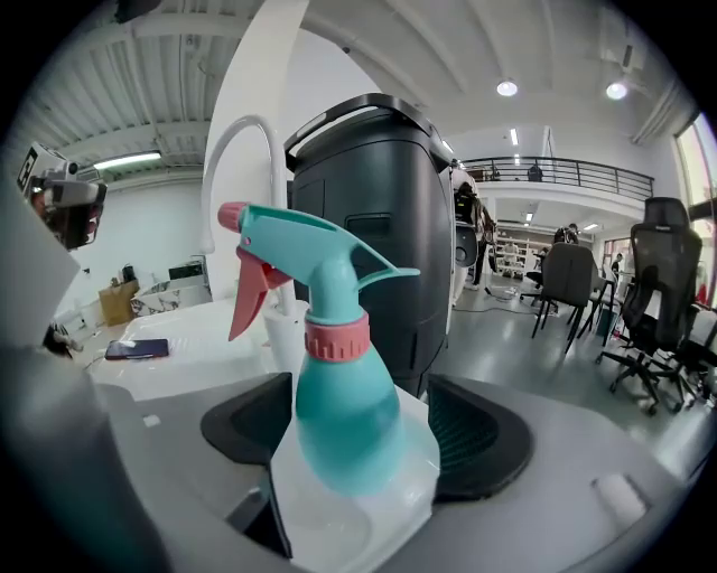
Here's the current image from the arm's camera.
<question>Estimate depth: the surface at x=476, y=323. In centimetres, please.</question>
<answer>147.1 cm.</answer>
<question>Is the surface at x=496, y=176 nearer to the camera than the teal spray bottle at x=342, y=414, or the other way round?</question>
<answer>The teal spray bottle at x=342, y=414.</answer>
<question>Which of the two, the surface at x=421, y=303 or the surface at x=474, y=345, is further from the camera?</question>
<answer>The surface at x=474, y=345.</answer>
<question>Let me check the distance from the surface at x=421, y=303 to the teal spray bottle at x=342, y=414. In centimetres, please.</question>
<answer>38.0 cm.</answer>
